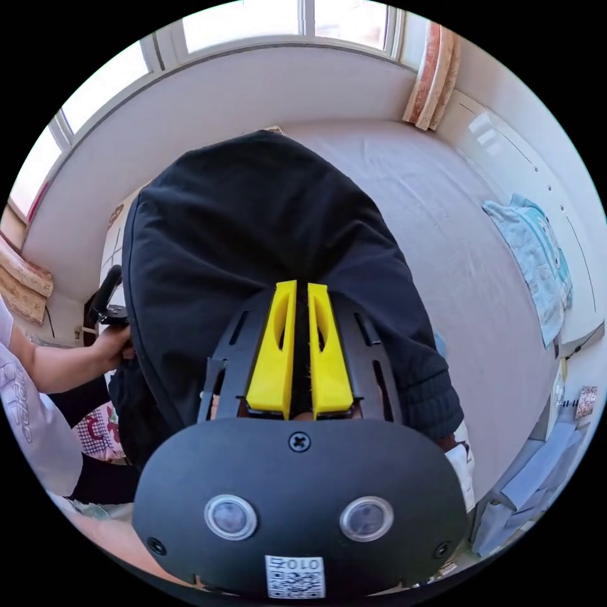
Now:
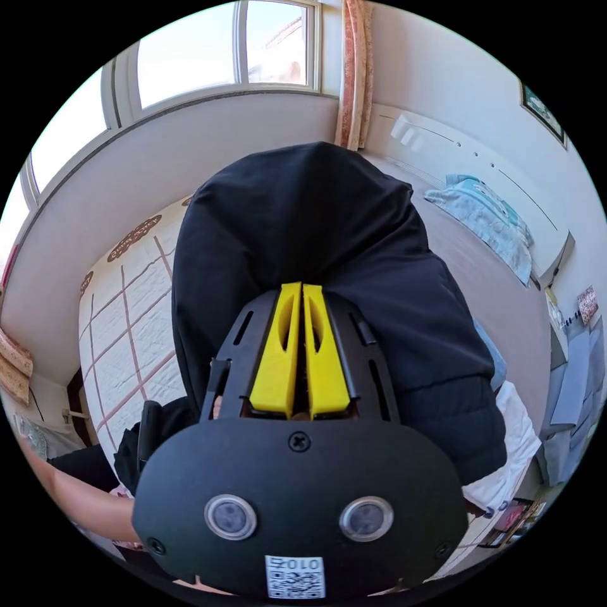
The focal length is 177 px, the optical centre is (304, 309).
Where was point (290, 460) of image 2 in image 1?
on the gripper
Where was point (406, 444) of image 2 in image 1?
on the gripper
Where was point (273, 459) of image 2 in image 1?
on the gripper
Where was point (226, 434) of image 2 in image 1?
on the gripper
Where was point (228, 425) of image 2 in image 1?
on the gripper
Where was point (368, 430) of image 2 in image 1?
on the gripper
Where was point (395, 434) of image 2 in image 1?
on the gripper
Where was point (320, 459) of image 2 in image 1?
on the gripper
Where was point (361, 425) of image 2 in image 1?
on the gripper
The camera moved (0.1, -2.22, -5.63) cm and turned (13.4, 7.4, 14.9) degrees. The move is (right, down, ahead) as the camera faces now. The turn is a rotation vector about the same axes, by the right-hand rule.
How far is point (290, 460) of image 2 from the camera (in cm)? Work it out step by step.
In image 1: it moves with the camera, so can't triangulate
Estimated depth ≈ 4.1 cm
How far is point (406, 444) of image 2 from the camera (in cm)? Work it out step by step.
In image 1: it moves with the camera, so can't triangulate
Estimated depth ≈ 4.3 cm
